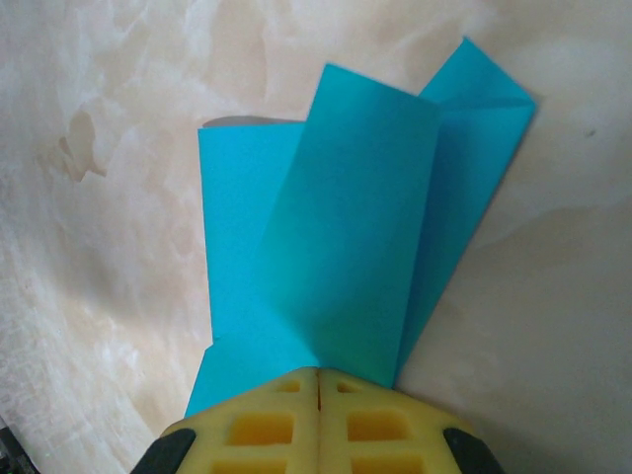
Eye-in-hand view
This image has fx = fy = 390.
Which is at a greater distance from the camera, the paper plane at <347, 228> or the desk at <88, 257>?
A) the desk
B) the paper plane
A

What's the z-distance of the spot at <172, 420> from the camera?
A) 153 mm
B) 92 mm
A

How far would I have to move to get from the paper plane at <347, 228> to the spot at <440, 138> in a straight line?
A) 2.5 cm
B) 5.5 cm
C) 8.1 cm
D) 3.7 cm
A

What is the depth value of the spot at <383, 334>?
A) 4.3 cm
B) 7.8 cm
B

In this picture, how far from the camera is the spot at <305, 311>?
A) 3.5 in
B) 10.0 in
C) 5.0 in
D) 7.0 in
A

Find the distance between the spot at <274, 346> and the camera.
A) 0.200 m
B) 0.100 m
B

